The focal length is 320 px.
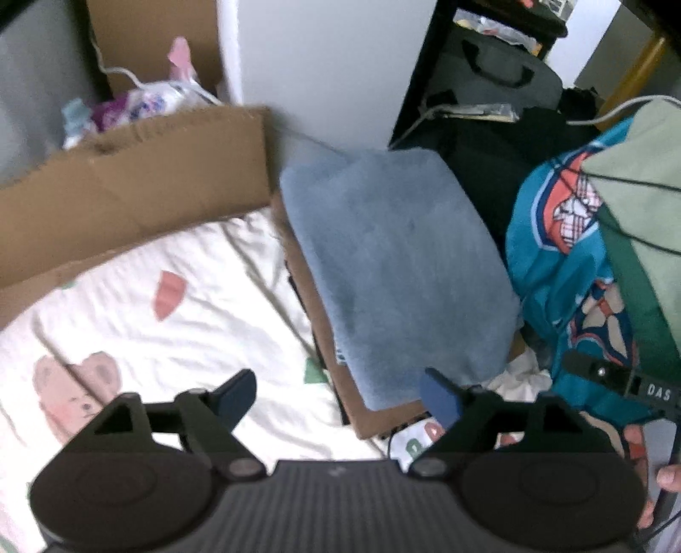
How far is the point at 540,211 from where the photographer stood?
28.4 centimetres

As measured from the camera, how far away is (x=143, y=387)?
14.42 inches

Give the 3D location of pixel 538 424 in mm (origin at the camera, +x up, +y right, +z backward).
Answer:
(-34, 55, -69)

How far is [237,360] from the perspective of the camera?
375 mm

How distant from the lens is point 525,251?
321mm

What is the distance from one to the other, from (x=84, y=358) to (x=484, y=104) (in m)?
0.84

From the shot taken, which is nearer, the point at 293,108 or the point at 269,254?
the point at 293,108

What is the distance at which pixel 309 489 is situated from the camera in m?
0.05

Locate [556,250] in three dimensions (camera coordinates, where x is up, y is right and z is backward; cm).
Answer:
(5.4, 25.0, -29.3)

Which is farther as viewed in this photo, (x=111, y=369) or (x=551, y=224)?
(x=111, y=369)

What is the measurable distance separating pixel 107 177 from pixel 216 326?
0.27 metres

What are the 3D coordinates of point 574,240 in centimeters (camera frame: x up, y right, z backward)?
(6.3, 25.6, -26.7)

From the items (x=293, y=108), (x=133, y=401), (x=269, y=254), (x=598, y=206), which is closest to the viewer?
(x=133, y=401)

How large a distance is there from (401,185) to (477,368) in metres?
0.21

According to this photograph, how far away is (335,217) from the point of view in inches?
11.73

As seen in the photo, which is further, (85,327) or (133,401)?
(85,327)

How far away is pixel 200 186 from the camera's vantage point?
0.41m

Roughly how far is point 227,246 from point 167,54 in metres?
0.43

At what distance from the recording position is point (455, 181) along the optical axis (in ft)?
1.17

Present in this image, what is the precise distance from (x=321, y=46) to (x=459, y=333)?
13.03 inches

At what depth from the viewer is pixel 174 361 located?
379 mm

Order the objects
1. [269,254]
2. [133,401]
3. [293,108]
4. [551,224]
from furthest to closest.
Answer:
[269,254] → [293,108] → [551,224] → [133,401]
